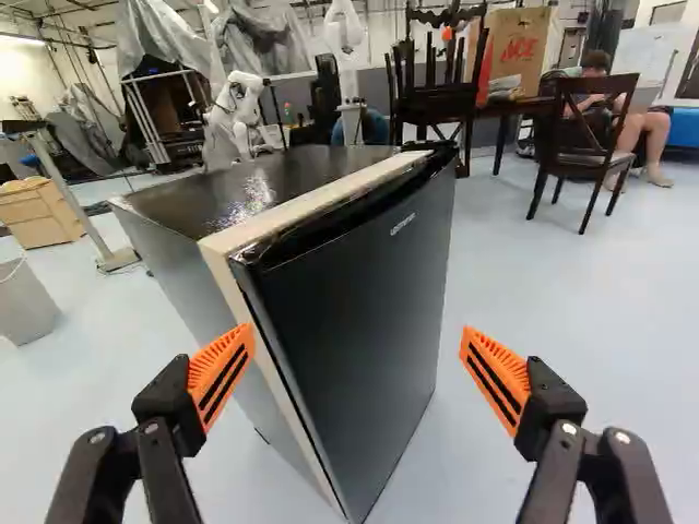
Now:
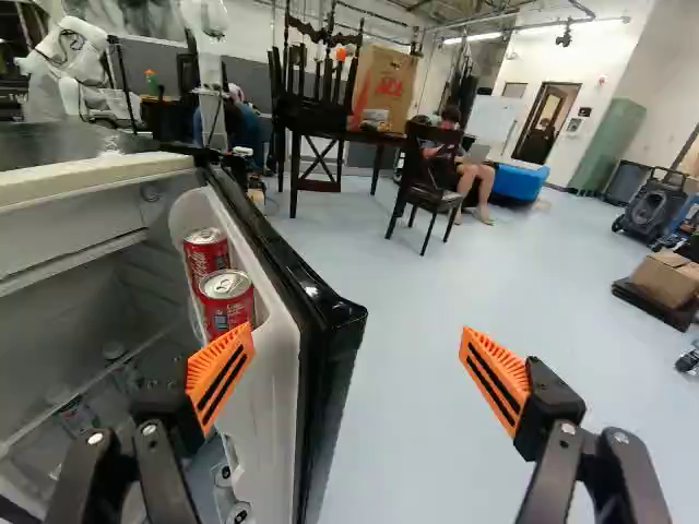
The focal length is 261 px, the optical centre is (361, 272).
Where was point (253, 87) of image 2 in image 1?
[367, 94]
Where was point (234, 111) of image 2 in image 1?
[366, 120]
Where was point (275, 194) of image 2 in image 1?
hidden
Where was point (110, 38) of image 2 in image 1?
[265, 81]
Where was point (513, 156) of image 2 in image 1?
[678, 95]
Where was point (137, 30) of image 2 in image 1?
[269, 70]
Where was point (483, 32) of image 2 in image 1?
out of view
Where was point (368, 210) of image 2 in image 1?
[498, 191]
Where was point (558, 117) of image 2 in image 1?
out of view
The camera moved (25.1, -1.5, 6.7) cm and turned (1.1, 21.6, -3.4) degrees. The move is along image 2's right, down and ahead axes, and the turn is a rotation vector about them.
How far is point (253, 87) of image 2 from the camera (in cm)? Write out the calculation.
In image 1: (367, 94)
Lens distortion: small
Corrected for the turn = (367, 94) rotated by (-1.1, -21.6, 3.4) degrees = (277, 89)
Parallax in x = 277 - 253 = 24 px
Pixels from centre = 277 - 361 = -84 px
Depth = (focal length · move right - pixels from centre · move ahead) / parallax = (261 · 25.1 - (-84) · 6.7) / 24 = (6551.1 - (-562.8)) / 24 = 7113.9 / 24 = 296.4 cm
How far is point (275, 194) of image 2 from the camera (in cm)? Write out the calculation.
In image 1: hidden, so can't triangulate
Depth by eye ≈ 274.0 cm
